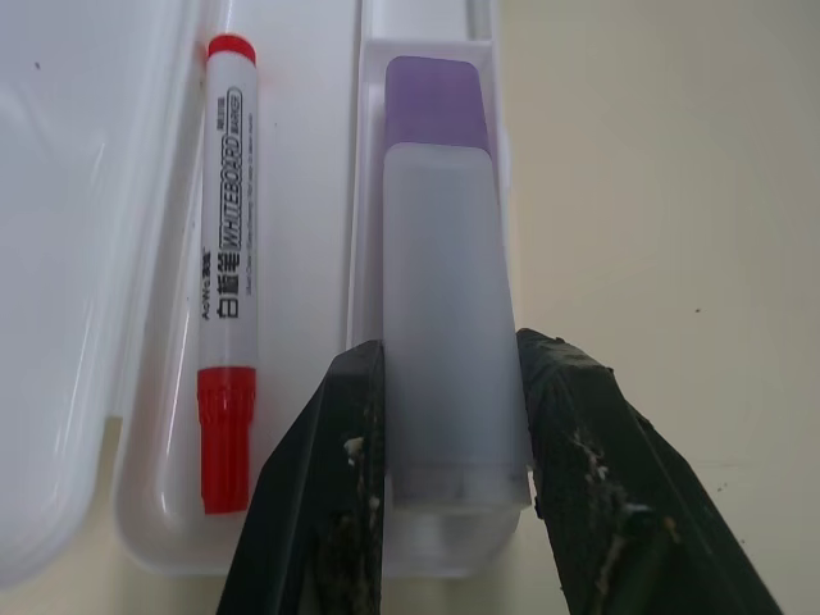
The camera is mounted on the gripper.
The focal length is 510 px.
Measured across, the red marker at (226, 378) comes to 0.5 inches.
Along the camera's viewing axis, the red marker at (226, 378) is 4.6 inches out.
